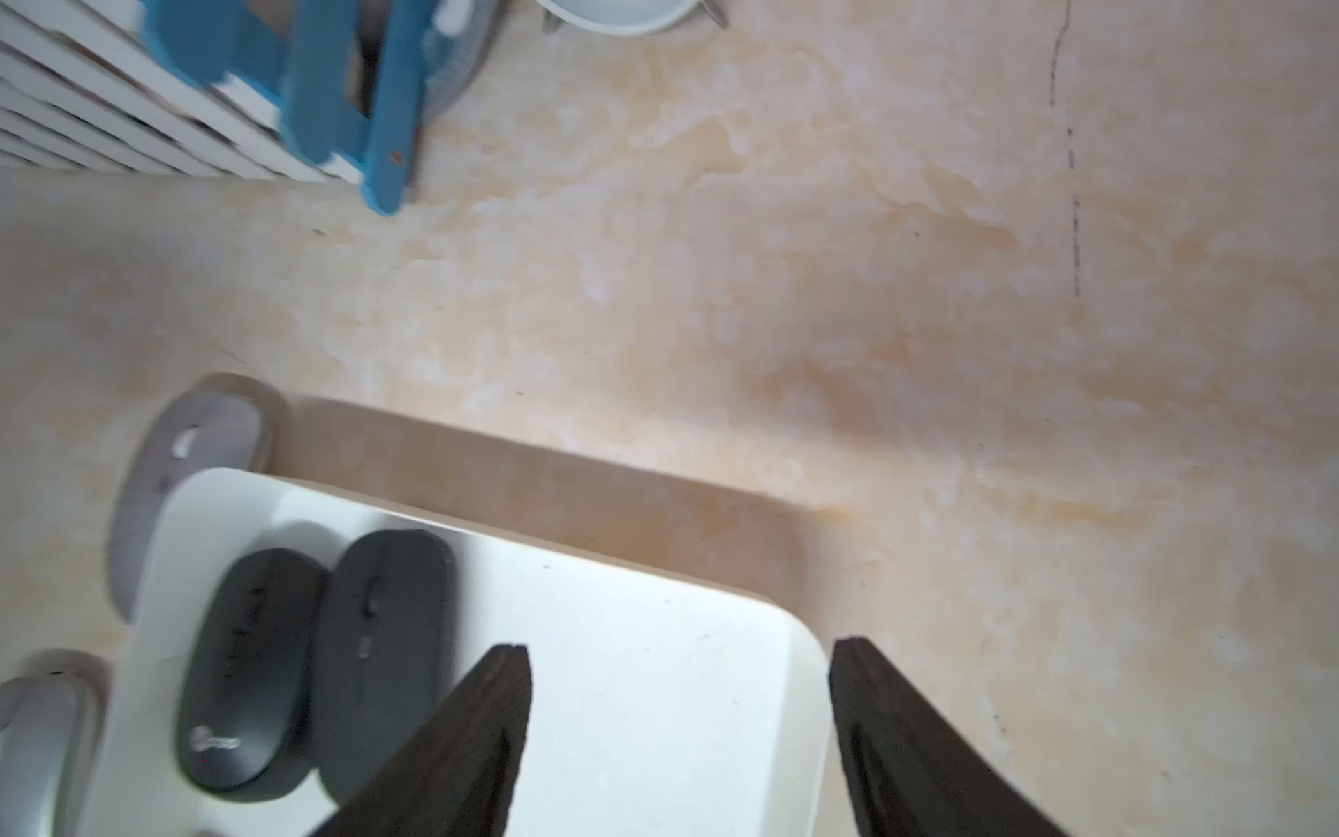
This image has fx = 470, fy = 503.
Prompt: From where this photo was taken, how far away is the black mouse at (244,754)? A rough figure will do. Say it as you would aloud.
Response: Eighteen centimetres

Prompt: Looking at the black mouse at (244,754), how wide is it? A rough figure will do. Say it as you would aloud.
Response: Five centimetres

